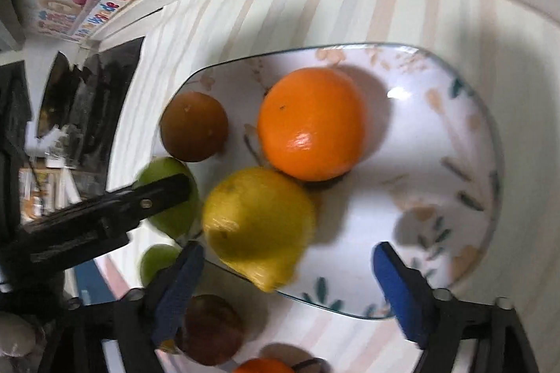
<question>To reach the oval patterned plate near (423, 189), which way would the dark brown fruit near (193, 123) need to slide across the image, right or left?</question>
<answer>right</answer>
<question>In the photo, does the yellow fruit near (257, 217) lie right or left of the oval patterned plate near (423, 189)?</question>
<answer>left</answer>
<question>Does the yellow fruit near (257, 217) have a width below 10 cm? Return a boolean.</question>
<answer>true</answer>
